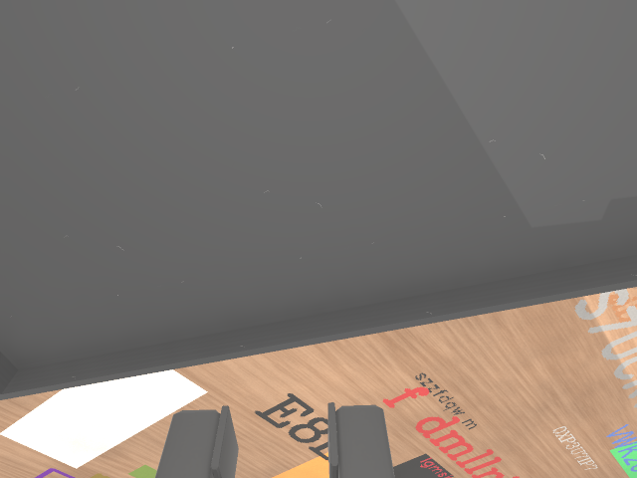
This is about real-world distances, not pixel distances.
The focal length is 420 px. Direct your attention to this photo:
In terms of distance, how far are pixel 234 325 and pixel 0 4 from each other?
0.125 metres

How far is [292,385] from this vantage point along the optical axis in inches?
7.86

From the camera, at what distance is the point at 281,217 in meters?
0.144

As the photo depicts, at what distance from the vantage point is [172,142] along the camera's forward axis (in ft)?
0.420

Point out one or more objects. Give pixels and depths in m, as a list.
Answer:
- tray [301,173]: 0.135 m

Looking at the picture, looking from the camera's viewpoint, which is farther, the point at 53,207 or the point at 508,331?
the point at 508,331

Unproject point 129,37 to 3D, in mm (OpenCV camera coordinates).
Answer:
(-51, -54, 111)

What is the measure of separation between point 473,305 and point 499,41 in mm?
89

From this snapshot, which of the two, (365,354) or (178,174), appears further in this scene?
(365,354)

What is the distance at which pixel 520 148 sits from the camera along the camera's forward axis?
0.131 metres

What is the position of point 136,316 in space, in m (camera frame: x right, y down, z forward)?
(-0.073, 0.031, 0.168)

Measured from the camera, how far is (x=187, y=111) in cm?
12.3

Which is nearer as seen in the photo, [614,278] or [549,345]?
[614,278]

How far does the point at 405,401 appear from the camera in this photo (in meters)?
0.208

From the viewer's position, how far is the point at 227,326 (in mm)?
172

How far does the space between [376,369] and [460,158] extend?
4.25 inches

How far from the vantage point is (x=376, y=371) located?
7.68 inches

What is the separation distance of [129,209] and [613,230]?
0.170 metres
